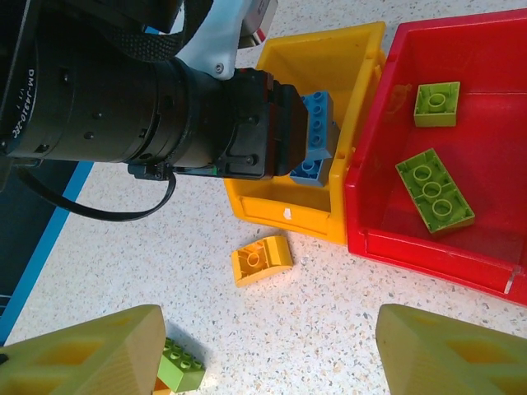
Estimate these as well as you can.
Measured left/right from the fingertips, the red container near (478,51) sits 15.5 cm to the right.
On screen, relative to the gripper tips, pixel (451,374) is lower.
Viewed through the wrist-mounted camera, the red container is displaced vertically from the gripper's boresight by 6.7 cm up.
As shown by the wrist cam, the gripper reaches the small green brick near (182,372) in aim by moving down.
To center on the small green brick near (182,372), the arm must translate left.
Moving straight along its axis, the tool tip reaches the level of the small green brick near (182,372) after 12.5 cm.
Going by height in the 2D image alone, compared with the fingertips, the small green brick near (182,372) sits lower.
